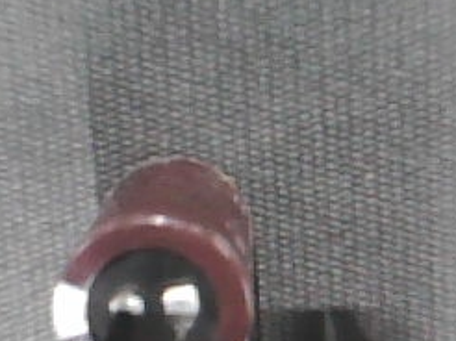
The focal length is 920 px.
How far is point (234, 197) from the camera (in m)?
0.160
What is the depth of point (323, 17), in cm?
16.2
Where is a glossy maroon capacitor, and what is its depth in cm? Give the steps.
Location: (165, 249)
Edge pixels: (78, 250), (252, 288)
Apparent span = √((252 − 78)² + (288 − 250)²) = 178 px
Physical span ≈ 2.1 cm
Depth = focal length × physical span ÷ apparent span = 920 × 2.1 ÷ 178 = 10.9 cm
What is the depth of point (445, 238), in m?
0.168
